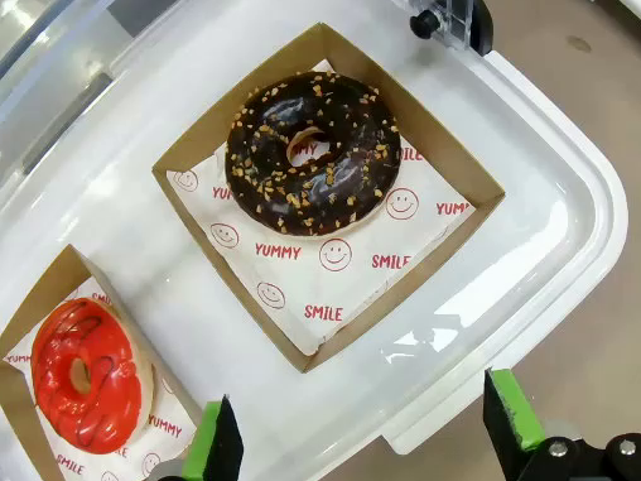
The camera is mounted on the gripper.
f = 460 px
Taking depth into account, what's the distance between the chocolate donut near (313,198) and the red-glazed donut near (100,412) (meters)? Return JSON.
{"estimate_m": 0.166}
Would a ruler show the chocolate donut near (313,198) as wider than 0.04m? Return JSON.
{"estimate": true}
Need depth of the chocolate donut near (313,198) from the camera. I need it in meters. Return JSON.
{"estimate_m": 0.213}
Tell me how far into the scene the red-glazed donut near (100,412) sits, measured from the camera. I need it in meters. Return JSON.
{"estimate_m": 0.218}
